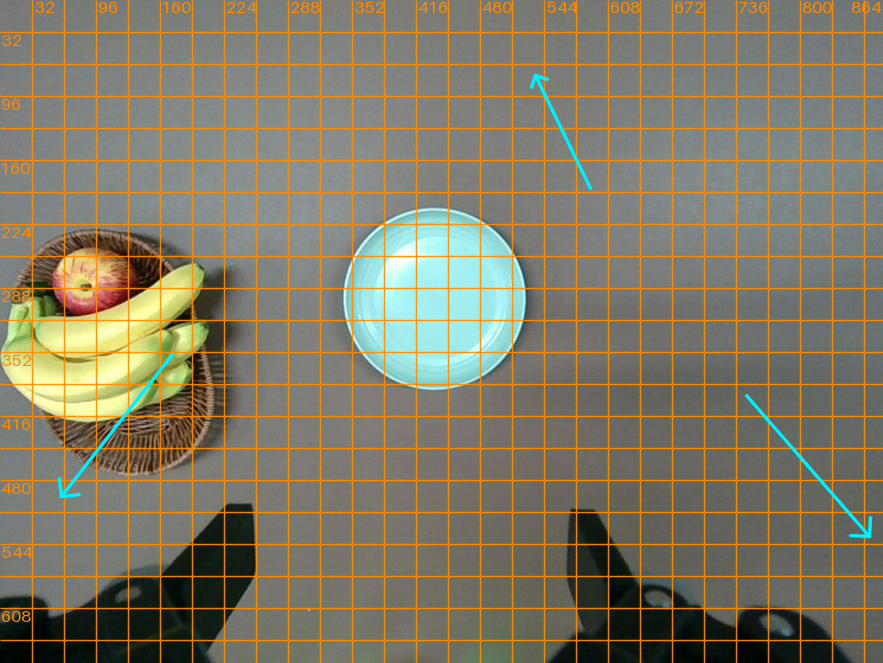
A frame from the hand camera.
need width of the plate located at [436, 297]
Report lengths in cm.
20
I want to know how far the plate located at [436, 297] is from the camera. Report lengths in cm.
60
